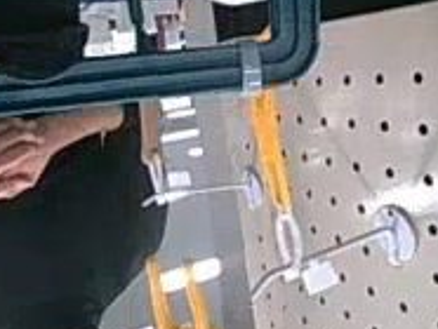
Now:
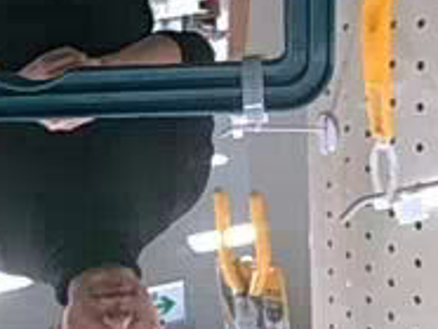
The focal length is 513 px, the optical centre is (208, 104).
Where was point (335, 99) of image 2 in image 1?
[255, 155]
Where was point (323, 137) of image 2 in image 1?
[249, 193]
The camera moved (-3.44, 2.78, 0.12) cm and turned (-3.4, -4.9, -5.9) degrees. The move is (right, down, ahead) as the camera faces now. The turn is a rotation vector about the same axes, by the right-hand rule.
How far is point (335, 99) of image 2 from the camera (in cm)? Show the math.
In image 1: (255, 155)
Lens distortion: small
Corrected for the turn = (255, 155) rotated by (3.4, 4.9, 5.9) degrees = (295, 132)
Parallax in x = 295 - 335 = -40 px
Pixels from centre = 295 - 208 = 87 px
Depth = (focal length * move right - pixels from centre * move ahead) / parallax = (513 * (-3.44) - 87 * 0.12) / (-40) = (-1764.72 - 10.44) / (-40) = -1775.16 / (-40) = 44.4 cm
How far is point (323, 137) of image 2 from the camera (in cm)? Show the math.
In image 1: (249, 193)
Lens distortion: small
Corrected for the turn = (249, 193) rotated by (3.4, 4.9, 5.9) degrees = (285, 169)
Parallax in x = 285 - 323 = -38 px
Pixels from centre = 285 - 208 = 77 px
Depth = (focal length * move right - pixels from centre * move ahead) / parallax = (513 * (-3.44) - 77 * 0.12) / (-38) = (-1764.72 - 9.24) / (-38) = -1773.96 / (-38) = 46.7 cm
